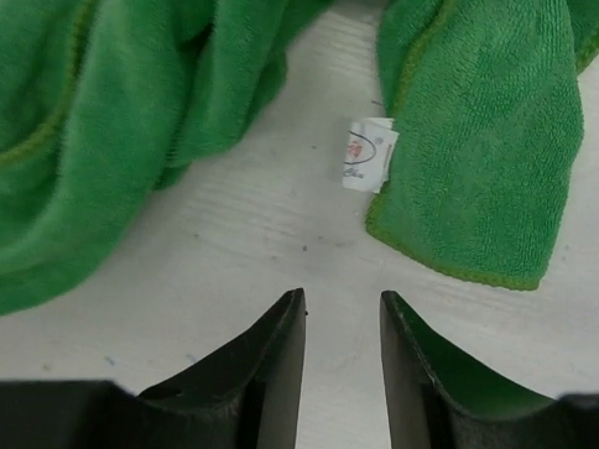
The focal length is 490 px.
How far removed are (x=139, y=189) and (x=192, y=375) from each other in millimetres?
103

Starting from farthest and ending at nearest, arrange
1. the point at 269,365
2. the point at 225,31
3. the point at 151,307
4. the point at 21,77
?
the point at 151,307, the point at 21,77, the point at 225,31, the point at 269,365

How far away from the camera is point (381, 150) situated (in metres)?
0.189

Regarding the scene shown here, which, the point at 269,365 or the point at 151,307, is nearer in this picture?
the point at 269,365

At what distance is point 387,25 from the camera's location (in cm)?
16.2

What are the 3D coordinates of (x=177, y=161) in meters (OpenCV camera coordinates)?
(-0.041, -0.021, 0.171)

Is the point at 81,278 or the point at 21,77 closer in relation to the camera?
the point at 21,77

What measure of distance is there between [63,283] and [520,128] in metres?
0.178

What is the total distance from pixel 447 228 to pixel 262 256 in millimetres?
78

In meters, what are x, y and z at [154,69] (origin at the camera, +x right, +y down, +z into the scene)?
(-0.042, -0.045, 0.147)

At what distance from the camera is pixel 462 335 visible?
0.208 m

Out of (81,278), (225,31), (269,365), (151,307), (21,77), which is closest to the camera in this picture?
(269,365)

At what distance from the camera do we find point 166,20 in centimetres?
14.1

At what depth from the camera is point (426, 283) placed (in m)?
0.204

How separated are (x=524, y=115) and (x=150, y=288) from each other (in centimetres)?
16.7

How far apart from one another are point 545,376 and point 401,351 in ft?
0.495

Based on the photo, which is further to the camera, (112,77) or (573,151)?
(573,151)

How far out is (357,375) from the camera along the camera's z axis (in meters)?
0.219

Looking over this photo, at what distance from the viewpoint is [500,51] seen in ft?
0.484

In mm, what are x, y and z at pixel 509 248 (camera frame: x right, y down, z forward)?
(85, 9, 190)

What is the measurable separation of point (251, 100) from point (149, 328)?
116 mm

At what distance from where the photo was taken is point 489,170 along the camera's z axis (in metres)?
0.179

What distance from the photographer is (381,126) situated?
18.6cm
